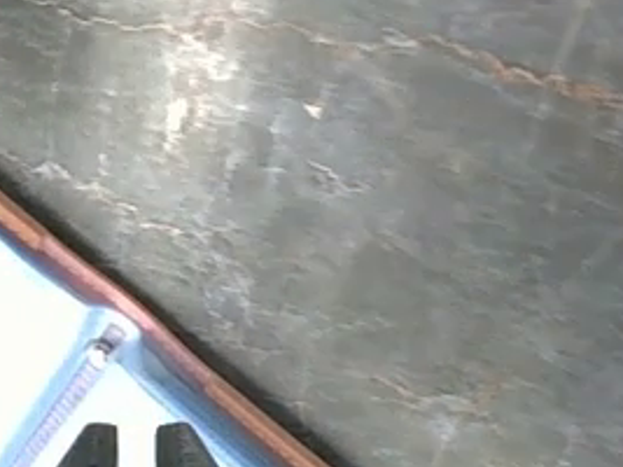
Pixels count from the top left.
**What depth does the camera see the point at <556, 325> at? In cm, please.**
17.0 centimetres

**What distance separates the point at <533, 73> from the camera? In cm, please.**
15.6 centimetres

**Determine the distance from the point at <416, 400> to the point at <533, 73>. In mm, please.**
61 millimetres

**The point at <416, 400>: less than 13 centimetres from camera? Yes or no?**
no

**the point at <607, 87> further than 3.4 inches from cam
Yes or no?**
yes

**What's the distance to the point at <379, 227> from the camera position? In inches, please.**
6.8 inches

